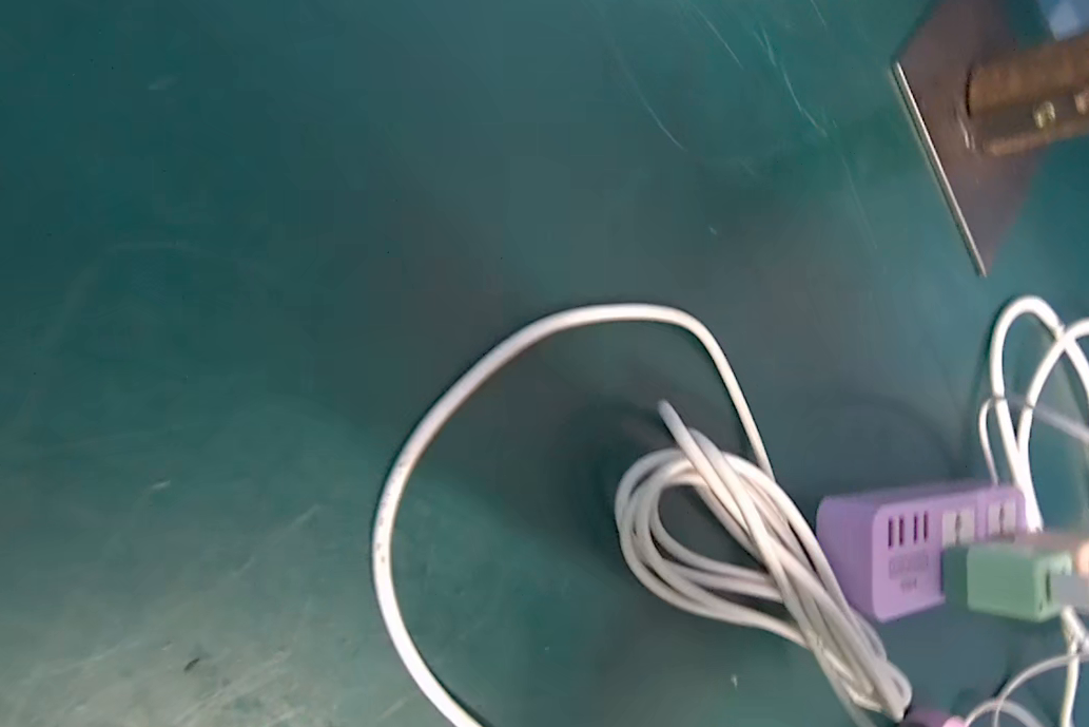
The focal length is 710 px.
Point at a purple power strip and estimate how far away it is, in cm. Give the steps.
Pixel: (887, 531)
Edge pixels: (915, 487), (931, 607)
Span in pixels = √((931 - 915)² + (607 - 487)²) = 121 px
Real span ≈ 5.4 cm
Distance from the camera = focal length × real span / span in pixels = 710 × 5.4 / 121 = 31.7 cm
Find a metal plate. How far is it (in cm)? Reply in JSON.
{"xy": [965, 34], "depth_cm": 42.8}
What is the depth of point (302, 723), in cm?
19.6
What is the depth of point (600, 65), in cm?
26.3
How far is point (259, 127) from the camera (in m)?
0.193
